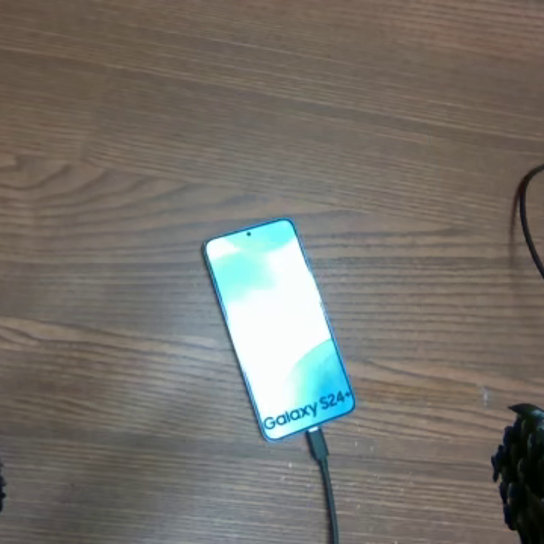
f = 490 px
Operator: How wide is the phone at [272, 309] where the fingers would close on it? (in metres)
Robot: 0.075 m
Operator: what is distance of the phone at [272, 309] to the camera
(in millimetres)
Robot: 374 mm
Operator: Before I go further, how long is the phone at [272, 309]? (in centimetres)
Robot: 15.6 cm
